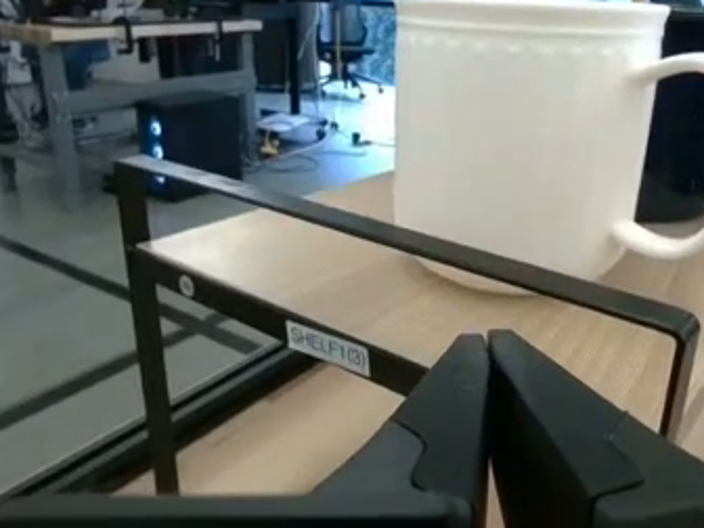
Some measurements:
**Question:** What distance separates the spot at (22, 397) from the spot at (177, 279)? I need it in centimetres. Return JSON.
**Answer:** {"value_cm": 176.0}

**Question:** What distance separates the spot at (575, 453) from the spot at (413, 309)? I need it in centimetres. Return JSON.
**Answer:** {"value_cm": 14.6}

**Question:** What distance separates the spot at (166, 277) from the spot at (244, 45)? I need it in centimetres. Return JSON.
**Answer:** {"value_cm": 339.6}

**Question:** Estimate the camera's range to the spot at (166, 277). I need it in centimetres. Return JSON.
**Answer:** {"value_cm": 25.1}

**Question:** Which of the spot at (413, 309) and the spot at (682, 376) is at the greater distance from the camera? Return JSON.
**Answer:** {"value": "spot at (413, 309)"}

